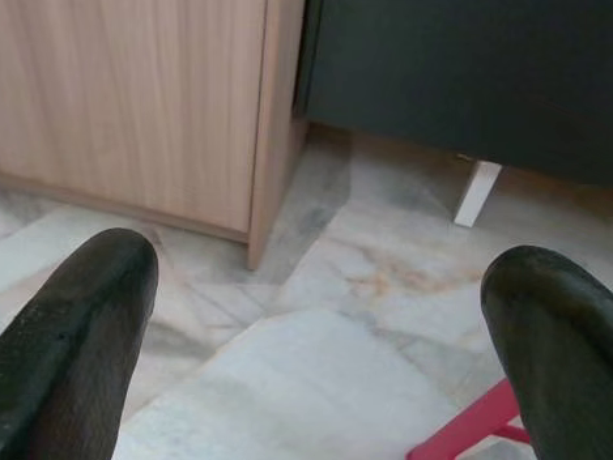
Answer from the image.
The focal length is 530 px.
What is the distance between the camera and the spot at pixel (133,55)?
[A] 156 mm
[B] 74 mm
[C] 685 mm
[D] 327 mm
[C] 685 mm
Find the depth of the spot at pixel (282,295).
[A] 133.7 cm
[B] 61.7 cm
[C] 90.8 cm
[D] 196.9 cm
[C] 90.8 cm
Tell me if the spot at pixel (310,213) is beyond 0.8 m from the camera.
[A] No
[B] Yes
[B] Yes
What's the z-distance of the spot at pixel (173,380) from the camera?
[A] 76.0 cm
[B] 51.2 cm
[A] 76.0 cm
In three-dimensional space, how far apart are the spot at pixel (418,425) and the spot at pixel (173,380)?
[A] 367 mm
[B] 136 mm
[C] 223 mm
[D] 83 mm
[A] 367 mm
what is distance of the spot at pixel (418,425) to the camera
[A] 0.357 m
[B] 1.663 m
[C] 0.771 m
[C] 0.771 m
